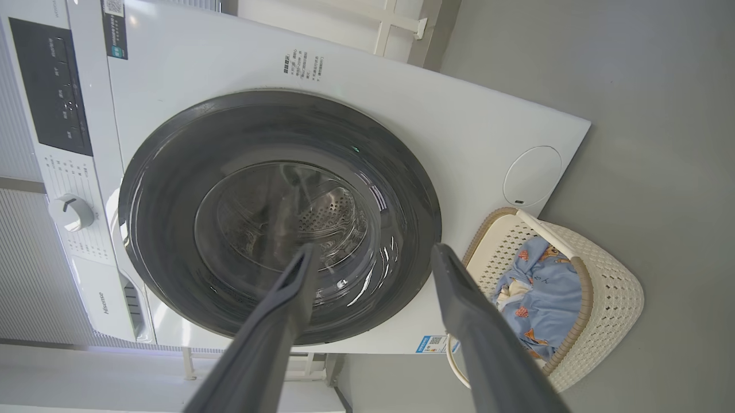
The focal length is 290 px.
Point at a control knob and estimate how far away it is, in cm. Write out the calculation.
Position in the image: (72, 211)
Opposite edges: (62, 195), (80, 230)
Span in the image = √((80 − 62)² + (230 − 195)²) = 39 px
True span ≈ 5.1 cm
Distance from the camera = focal length × true span ÷ span in the image = 290 × 5.1 ÷ 39 = 37.9 cm
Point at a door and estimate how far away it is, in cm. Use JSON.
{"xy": [166, 172], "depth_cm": 34.9}
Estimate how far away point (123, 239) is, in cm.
38.2
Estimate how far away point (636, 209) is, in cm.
38.0
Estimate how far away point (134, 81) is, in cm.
32.4
